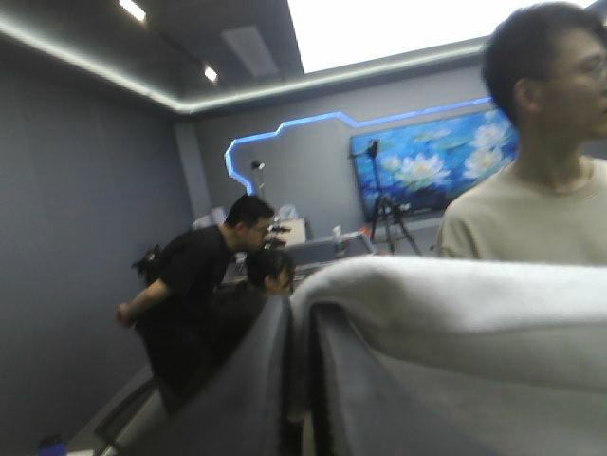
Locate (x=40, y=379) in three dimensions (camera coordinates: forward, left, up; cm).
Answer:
(275.0, 150.4, -101.5)

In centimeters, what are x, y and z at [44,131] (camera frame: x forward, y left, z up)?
(326.3, 175.9, 50.4)

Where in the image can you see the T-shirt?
(455,304)

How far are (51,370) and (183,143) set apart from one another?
3.539 meters

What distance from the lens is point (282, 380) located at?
0.083 meters

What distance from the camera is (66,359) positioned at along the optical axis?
300.7cm

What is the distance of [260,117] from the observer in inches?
218.89

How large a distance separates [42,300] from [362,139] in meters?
3.412

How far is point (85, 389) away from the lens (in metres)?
3.141

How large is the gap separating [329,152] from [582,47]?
181.71 inches

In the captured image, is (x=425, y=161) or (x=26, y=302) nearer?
(x=26, y=302)

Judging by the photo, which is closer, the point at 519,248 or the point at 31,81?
the point at 519,248

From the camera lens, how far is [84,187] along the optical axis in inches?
141.95

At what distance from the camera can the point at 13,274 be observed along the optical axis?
270.6cm

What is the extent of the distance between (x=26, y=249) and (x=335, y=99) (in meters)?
3.428

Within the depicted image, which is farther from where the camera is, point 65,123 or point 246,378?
point 65,123

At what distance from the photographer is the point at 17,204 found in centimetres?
285.4

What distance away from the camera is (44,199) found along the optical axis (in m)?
3.105
